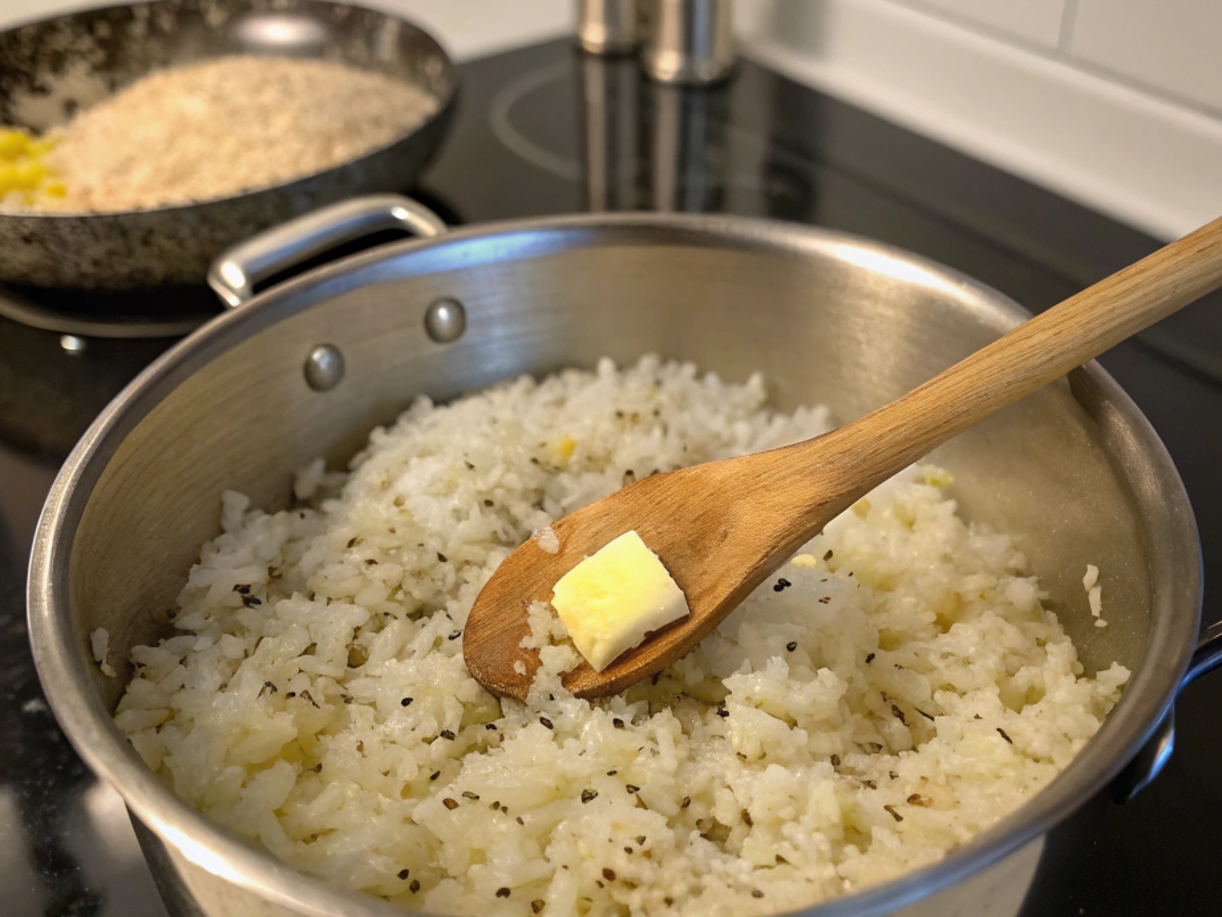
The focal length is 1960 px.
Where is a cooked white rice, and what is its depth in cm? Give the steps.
Pixel: (640, 774)
Edges: (137, 665), (1116, 699)
Size in pixels = sqrt((1116 - 137)^2 + (699 - 665)^2) = 980 px
Real size ≈ 21.9 cm
Distance = focal length * real size / size in pixels = 1960 * 21.9 / 980 = 43.8 cm
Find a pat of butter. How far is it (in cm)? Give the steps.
Pixel: (616, 600)
Edges: (573, 639), (659, 561)
Size in pixels = sqrt((659 - 573)^2 + (639 - 561)^2) = 116 px
Real size ≈ 2.5 cm
Distance = focal length * real size / size in pixels = 1960 * 2.5 / 116 = 42.2 cm
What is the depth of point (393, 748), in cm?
43.0
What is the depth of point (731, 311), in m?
0.526
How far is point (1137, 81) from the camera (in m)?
0.616
